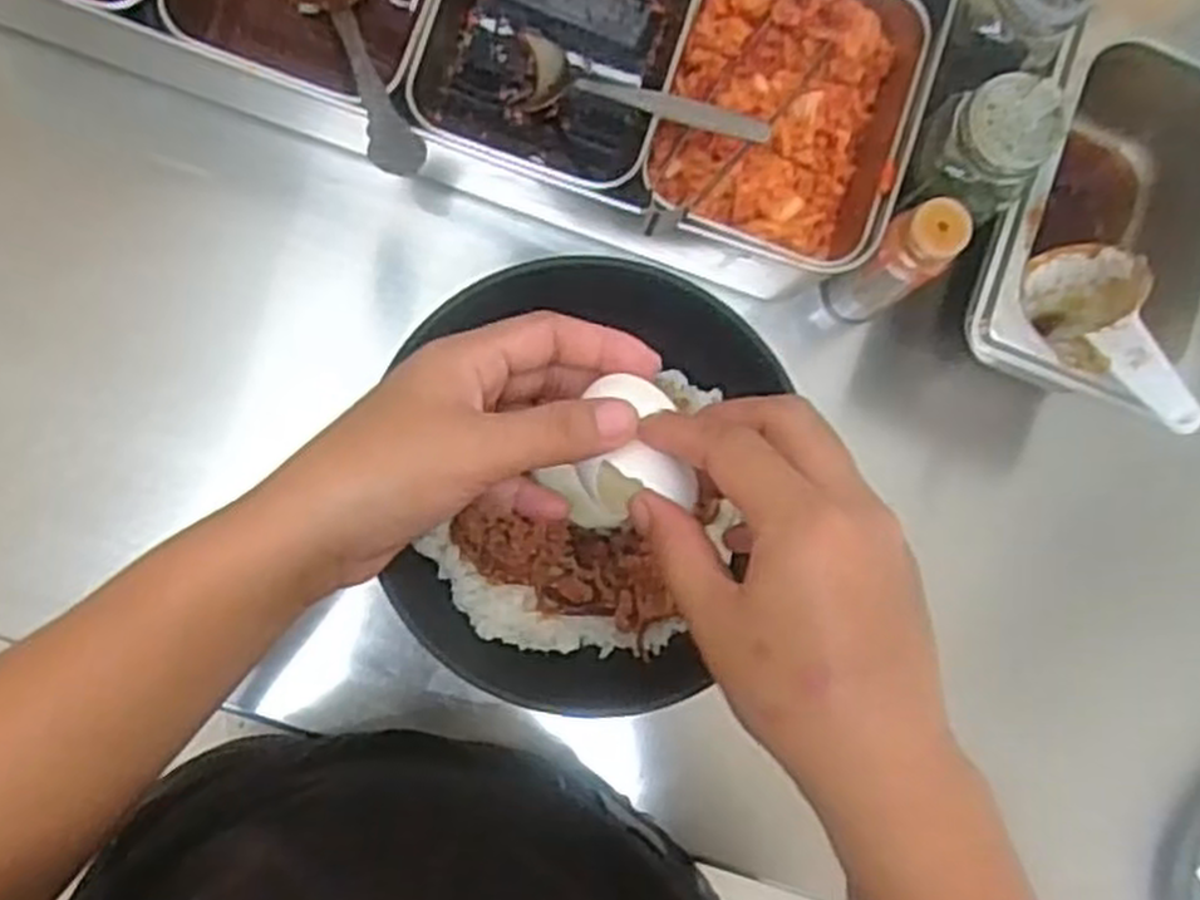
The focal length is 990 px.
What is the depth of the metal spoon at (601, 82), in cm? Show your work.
Edges: (515, 41), (769, 137)
Actual size across the view ≈ 11.7 cm
Size in the image = sqrt((769 - 515)^2 + (137 - 41)^2) = 272 px
Distance from the camera = focal length * actual size / size in the image = 990 * 11.7 / 272 = 42.6 cm
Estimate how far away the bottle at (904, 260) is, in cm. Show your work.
Edges: (833, 322), (961, 202)
Actual size across the view ≈ 8.0 cm
Size in the image = sqrt((961 - 833)^2 + (322 - 202)^2) = 175 px
Distance from the camera = focal length * actual size / size in the image = 990 * 8.0 / 175 = 45.3 cm
